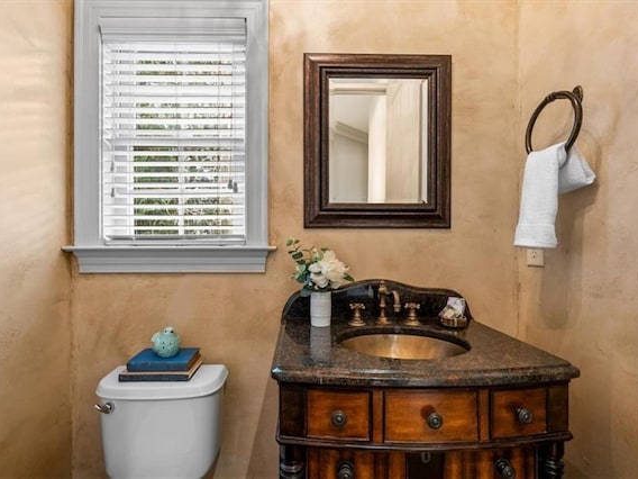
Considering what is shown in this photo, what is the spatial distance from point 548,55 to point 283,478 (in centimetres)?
161

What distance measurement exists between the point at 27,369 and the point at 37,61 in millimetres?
1086

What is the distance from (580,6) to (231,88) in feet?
4.03

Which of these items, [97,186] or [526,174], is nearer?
[526,174]

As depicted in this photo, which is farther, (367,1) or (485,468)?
(367,1)

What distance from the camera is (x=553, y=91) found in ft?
4.25

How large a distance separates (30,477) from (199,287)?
84cm

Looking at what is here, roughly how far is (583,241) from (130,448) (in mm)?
1615

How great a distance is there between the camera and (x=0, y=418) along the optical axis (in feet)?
3.53

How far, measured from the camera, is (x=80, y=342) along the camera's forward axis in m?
1.40

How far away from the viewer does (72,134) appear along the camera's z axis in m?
1.39

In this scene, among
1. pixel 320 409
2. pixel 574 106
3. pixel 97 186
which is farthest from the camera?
pixel 97 186

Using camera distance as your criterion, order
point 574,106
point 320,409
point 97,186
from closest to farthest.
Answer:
point 320,409 < point 574,106 < point 97,186

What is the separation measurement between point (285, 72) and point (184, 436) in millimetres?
1407

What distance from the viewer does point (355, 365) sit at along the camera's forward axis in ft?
2.94

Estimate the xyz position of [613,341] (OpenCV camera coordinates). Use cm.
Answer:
(84, 29, 106)

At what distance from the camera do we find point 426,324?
1.36 meters

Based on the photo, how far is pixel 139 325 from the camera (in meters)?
1.42

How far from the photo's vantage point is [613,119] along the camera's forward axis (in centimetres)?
106

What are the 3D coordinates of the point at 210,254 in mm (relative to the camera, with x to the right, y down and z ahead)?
(-433, 61, 1402)

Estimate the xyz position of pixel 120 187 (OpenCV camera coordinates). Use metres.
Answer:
(-0.82, -0.21, 1.43)

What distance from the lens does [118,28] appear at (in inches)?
55.2

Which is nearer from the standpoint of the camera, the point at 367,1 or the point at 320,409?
the point at 320,409
